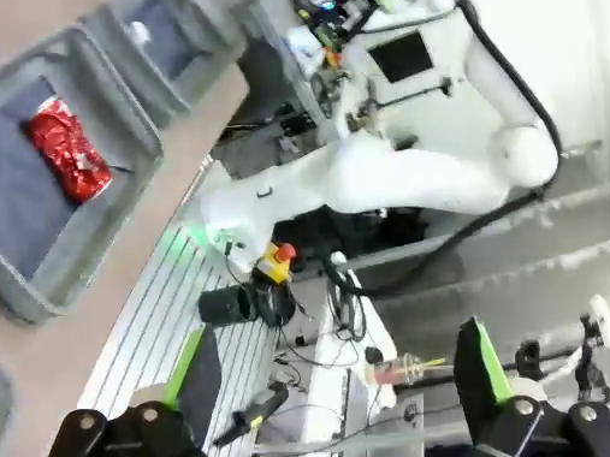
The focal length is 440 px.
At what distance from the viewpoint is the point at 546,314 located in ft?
8.23

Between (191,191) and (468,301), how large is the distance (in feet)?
8.25

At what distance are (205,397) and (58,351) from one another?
377 mm

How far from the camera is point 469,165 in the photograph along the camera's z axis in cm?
74.6

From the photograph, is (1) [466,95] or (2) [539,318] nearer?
(2) [539,318]

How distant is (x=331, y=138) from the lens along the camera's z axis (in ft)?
6.35

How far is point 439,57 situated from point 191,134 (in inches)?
114.40

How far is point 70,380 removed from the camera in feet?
1.34

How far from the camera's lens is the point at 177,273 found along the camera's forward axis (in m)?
0.82

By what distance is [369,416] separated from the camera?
1.15 metres

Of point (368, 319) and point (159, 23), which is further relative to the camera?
point (368, 319)

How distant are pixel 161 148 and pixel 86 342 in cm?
26.1

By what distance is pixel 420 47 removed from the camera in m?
2.45

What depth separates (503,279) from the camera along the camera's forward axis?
9.486 feet

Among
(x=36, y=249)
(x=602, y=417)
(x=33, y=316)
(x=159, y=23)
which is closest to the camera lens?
(x=602, y=417)

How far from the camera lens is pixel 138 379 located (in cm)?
65.9

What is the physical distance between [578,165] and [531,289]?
1.38 meters

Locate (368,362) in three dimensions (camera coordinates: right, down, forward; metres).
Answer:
(0.193, 0.409, 1.274)

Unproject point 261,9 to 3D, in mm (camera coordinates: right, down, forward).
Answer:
(-175, -868, 1568)

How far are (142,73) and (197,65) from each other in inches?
9.35

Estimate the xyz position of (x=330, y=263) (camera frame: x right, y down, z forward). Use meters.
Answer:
(0.072, 0.102, 1.243)

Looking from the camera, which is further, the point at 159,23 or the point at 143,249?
the point at 159,23

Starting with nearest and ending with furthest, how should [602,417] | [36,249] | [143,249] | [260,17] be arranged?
[602,417] < [36,249] < [143,249] < [260,17]
